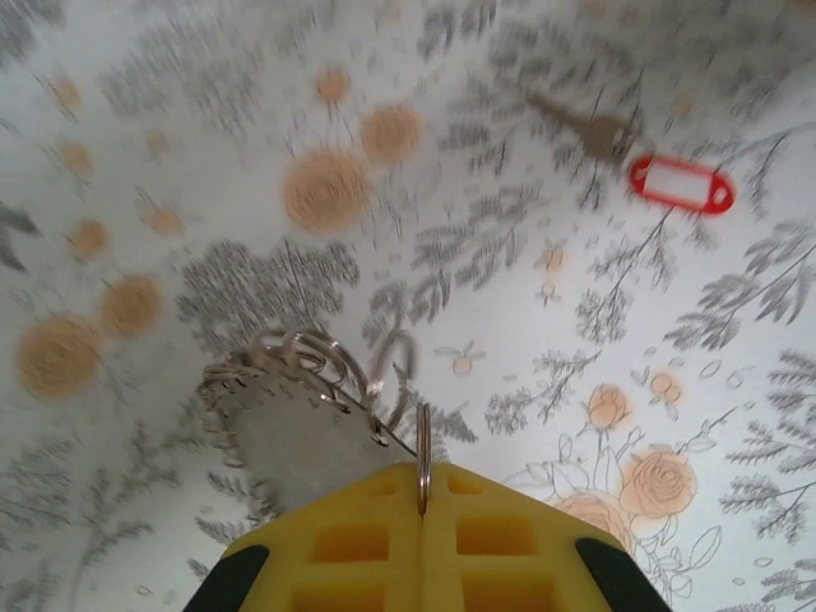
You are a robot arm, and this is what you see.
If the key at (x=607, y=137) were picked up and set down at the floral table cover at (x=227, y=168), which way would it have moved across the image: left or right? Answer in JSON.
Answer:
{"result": "left"}
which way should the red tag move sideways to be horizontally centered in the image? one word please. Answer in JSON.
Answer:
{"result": "left"}
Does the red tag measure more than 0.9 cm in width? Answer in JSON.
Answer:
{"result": true}
